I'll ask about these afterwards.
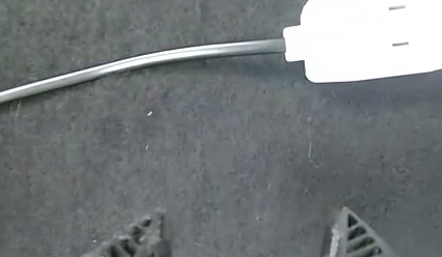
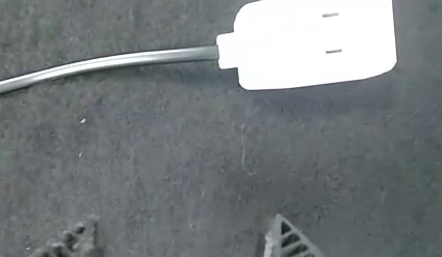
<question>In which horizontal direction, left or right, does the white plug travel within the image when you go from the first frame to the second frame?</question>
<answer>Left</answer>
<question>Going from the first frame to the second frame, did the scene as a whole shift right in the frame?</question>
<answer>No</answer>
